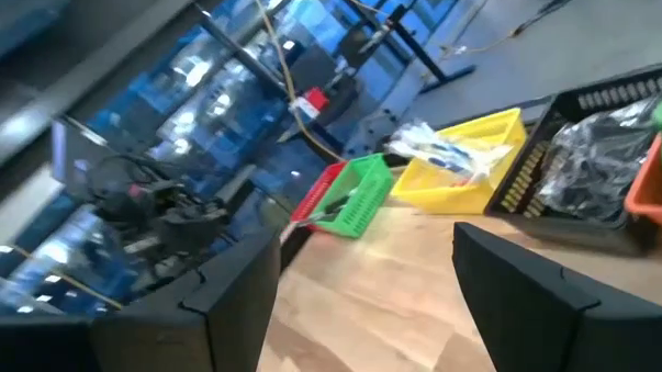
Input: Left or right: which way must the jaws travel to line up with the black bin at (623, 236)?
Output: For the black bin at (623, 236), it's right.
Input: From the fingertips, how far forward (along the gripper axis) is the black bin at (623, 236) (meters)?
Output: About 0.100 m along the axis.
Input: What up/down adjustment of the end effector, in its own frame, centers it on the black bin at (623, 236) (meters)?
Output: You'd move 0.060 m down.
